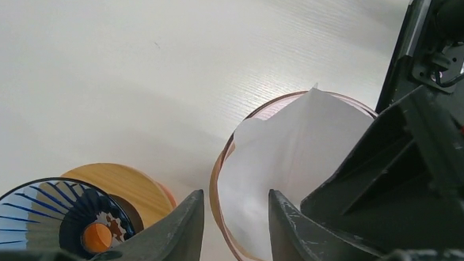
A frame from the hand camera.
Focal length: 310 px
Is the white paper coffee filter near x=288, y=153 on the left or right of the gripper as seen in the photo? Right
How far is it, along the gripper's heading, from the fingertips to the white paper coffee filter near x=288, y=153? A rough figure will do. 4 centimeters
